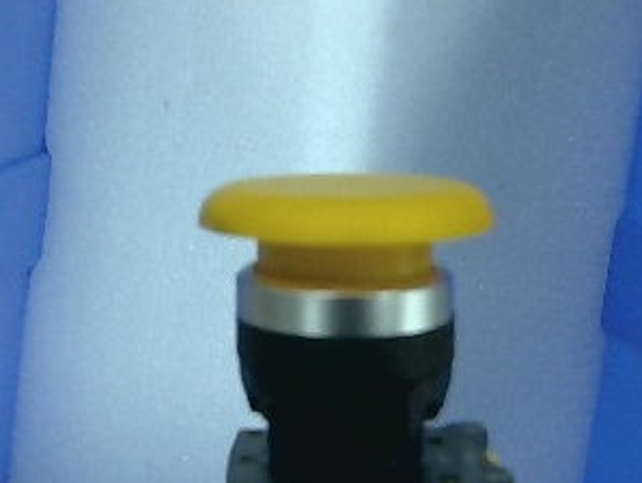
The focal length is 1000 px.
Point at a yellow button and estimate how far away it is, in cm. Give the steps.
Pixel: (328, 229)
Opposite edges: (220, 231), (481, 231)
Apparent span = 481 - 220 = 261 px
True span ≈ 3.6 cm
Depth = focal length * true span / apparent span = 1000 * 3.6 / 261 = 13.8 cm
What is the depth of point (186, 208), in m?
0.30
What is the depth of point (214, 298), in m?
0.30
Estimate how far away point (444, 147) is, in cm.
29.8
